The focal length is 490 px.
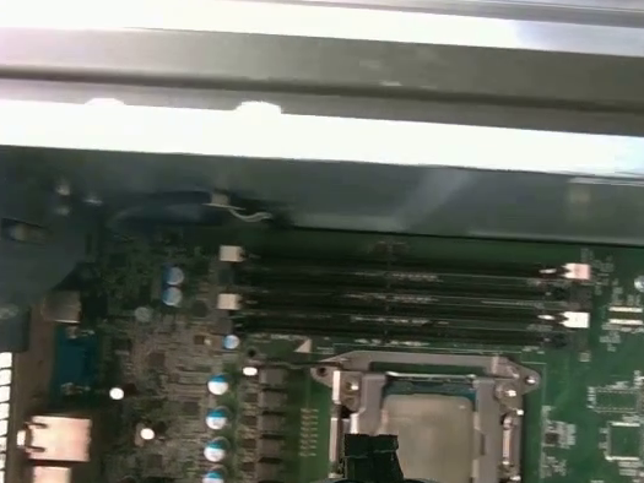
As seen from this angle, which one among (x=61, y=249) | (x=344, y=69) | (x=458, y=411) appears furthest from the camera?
(x=458, y=411)

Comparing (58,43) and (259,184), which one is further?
(259,184)

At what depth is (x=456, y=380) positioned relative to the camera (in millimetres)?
211

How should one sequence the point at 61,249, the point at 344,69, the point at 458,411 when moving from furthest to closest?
the point at 458,411, the point at 61,249, the point at 344,69

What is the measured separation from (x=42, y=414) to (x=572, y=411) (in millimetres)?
225

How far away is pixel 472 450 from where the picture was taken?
8.04 inches

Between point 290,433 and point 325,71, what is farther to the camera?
point 290,433

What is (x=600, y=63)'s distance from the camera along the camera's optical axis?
0.073 metres

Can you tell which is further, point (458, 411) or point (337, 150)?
point (458, 411)

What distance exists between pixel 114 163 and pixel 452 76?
108mm

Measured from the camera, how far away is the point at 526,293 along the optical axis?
0.215m

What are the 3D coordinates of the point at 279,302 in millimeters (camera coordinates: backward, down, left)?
(-218, 27, 19)

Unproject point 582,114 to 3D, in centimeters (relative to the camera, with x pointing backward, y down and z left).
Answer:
(-7.4, -1.9, -4.0)

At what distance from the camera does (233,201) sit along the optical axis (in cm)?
18.5

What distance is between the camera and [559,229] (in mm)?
193

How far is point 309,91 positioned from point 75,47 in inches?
1.39

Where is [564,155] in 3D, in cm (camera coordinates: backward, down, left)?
(-7.3, -1.3, -3.7)

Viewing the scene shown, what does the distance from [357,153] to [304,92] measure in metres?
0.012

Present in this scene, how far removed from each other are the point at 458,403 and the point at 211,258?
0.127m

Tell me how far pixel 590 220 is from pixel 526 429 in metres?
0.100

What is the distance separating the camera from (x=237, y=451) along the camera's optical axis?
21.3 centimetres

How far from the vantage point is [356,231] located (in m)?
0.215

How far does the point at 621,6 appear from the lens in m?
0.256
